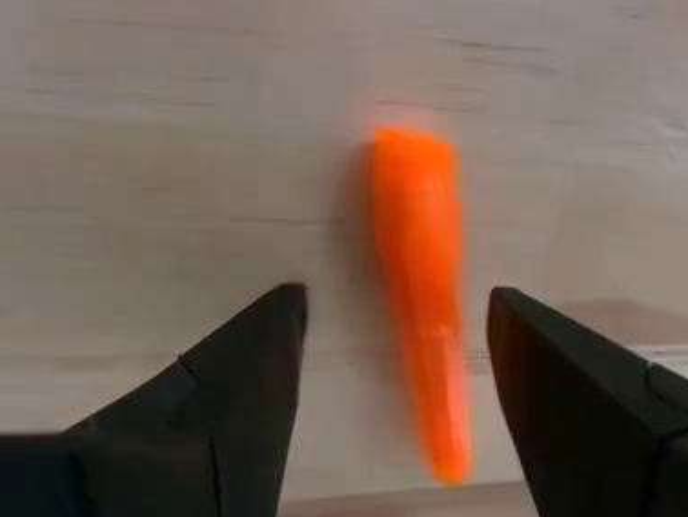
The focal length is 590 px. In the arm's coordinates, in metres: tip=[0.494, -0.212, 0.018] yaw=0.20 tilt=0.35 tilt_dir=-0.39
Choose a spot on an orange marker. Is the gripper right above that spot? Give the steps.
Orange marker: pixel (424, 292)
Going straight down, the gripper lands at: (404, 317)
Error right in the image ≈ 0.003 m
Error up in the image ≈ 0.008 m
Image right, in the arm's axes = (cos(yaw), sin(yaw)) = (cos(0.20), sin(0.20)) = (0.980, 0.199)
Image up, in the arm's axes = (-sin(yaw), cos(yaw)) = (-0.199, 0.980)
Move = error right × image right + error up × image up = 0.003 × (0.980, 0.199) + 0.008 × (-0.199, 0.980) = (0.001, 0.008) m
New position = tip + move = (0.494, -0.212) + (0.001, 0.008) = (0.495, -0.204) m
Distance to move = √(0.001² + 0.008²) = 0.008 m
Lined up (within 0.02 m)? 0.008 < 0.02, so yes
